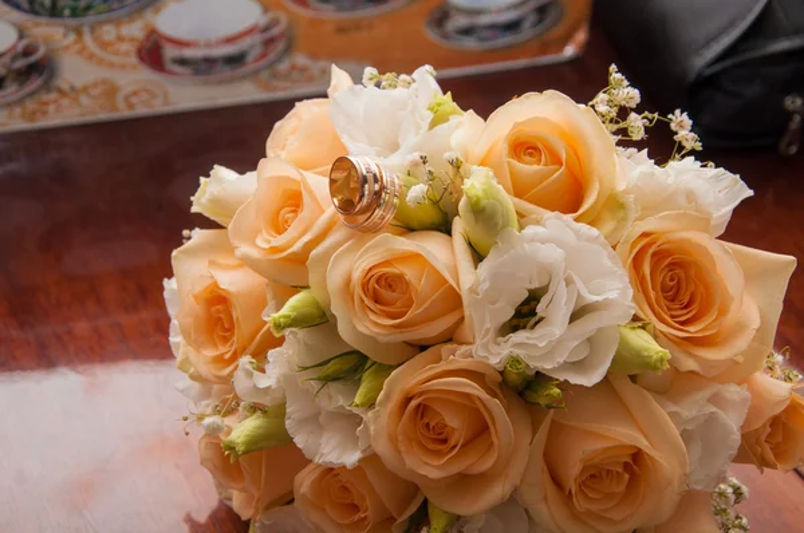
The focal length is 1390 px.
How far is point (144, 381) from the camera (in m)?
0.61
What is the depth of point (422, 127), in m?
0.45
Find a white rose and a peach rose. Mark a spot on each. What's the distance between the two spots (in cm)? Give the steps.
White rose: at (550, 300), depth ≈ 41.0 cm
Peach rose: at (550, 158), depth ≈ 43.8 cm
Difference in the image plane ≈ 4.4 cm
Depth difference = 43.8 - 41.0 = 2.8 cm
Distance = sqrt(difference in the image plane^2 + depth difference^2) = sqrt(4.4^2 + 2.8^2) = 5.2 cm
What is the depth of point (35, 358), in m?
0.62
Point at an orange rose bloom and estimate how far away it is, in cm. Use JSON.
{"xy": [452, 430], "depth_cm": 42.5}
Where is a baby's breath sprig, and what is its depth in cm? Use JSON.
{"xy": [639, 122], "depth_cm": 46.9}
